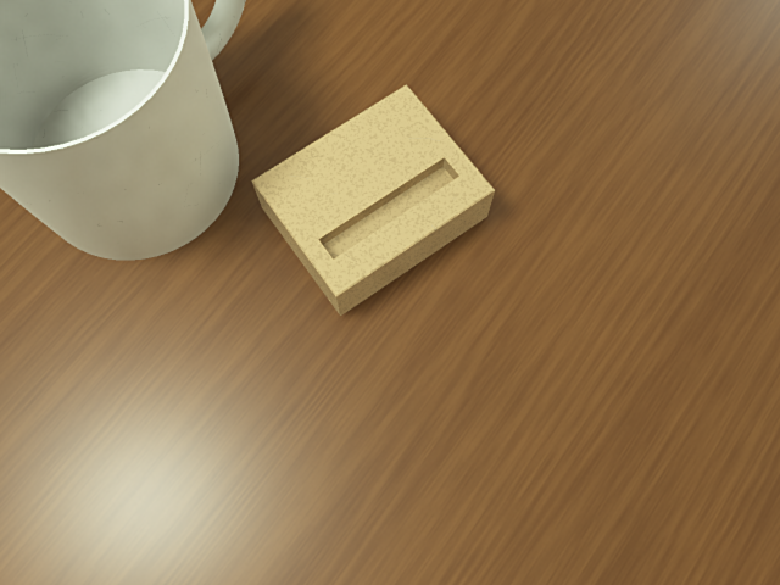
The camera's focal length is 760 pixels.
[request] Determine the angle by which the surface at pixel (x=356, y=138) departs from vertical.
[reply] 90°
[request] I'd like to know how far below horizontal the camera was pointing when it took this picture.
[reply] 72°
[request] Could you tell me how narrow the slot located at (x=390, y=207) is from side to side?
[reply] 1 cm
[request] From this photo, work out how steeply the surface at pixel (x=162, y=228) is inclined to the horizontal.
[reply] 88°
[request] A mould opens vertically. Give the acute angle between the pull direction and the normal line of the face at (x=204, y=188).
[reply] 88°
